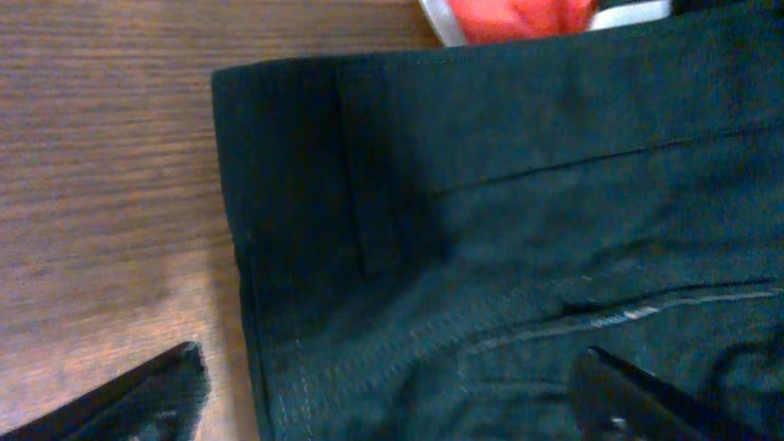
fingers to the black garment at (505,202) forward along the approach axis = 7 cm
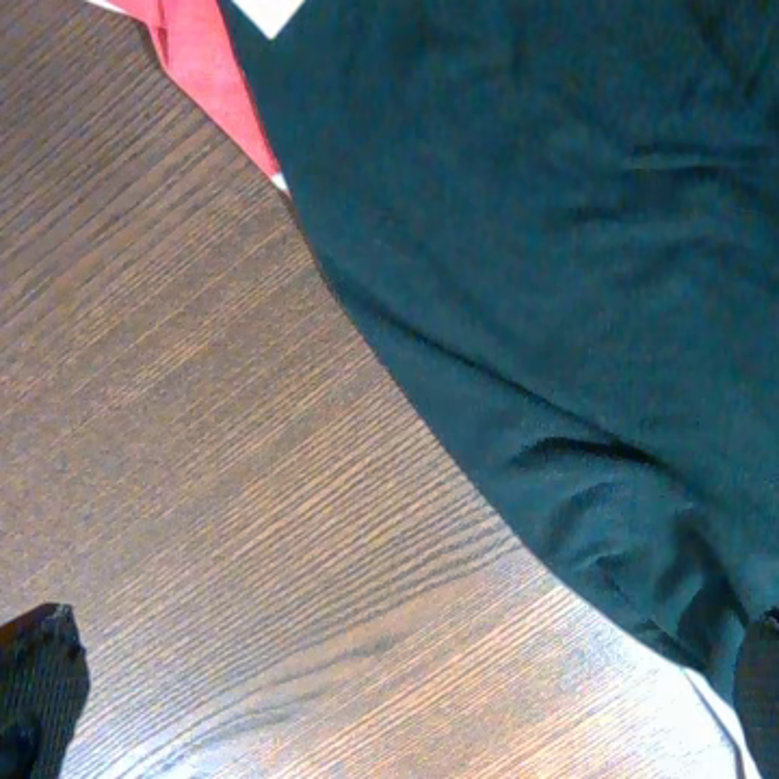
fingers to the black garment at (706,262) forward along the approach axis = 17 cm
